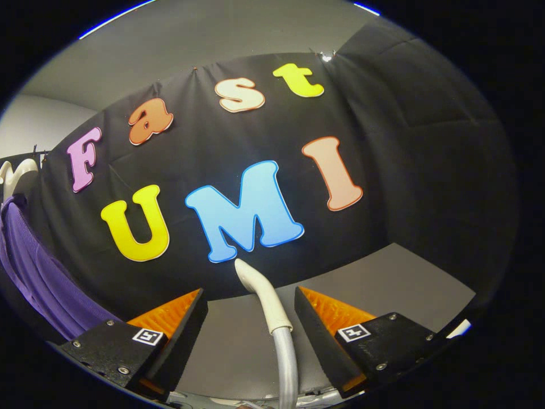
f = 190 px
[INFO] far object point (338, 89) vs the grey tabletop at (390, 278): Point (338, 89).
[INFO] depth reading for point (199, 267): 60.0 centimetres.
[INFO] estimated 3D distance, the grey tabletop at (390, 278) to point (199, 267): 59.9 centimetres.
[INFO] point (119, 202) depth estimate: 56.5 centimetres.
[INFO] range to point (306, 90): 62.6 centimetres.
[INFO] point (310, 96) camera depth: 63.0 centimetres.
[INFO] depth reading for point (319, 81): 62.3 centimetres.
